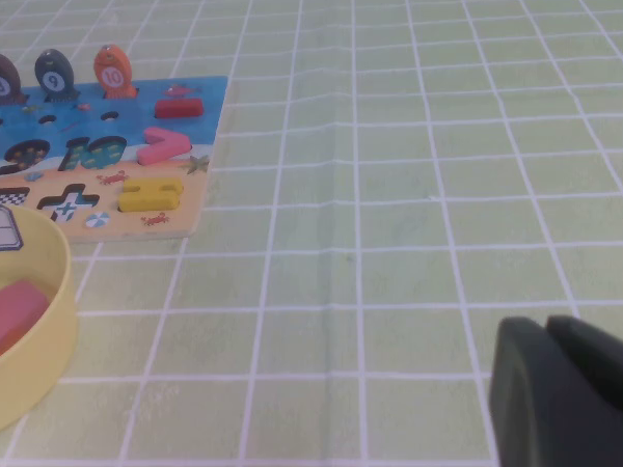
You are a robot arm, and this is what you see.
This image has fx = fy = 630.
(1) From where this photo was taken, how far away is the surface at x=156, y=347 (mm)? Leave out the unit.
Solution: 304
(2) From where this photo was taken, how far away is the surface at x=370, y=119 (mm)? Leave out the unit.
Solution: 439
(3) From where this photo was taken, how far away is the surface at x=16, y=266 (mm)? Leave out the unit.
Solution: 343
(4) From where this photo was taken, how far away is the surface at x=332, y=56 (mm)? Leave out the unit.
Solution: 516
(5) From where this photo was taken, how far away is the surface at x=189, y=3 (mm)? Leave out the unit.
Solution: 637
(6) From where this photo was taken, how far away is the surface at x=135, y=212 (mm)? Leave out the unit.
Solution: 385
